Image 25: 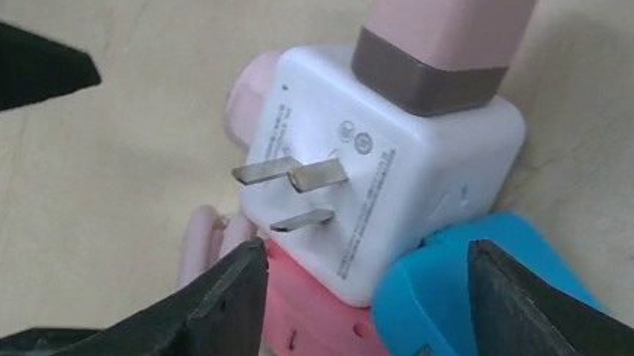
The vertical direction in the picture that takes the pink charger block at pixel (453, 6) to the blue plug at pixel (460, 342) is down.
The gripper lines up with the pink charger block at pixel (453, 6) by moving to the right.
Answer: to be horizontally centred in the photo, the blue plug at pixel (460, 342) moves left.
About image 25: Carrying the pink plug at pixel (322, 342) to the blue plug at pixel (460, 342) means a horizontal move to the right in the frame.
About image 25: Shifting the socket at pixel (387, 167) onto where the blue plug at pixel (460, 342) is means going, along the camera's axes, 2 centimetres to the right, 4 centimetres down and 2 centimetres back.
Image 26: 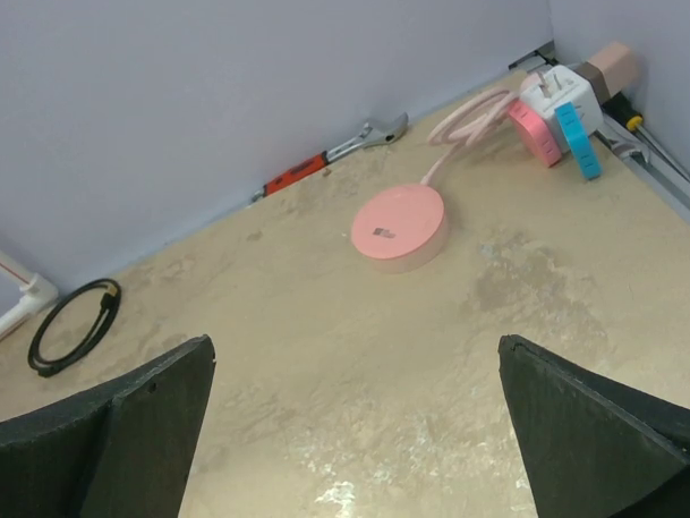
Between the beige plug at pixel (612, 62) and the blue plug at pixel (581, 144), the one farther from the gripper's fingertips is the beige plug.
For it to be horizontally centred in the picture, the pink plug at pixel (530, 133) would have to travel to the left.
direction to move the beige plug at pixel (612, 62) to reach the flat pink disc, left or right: left
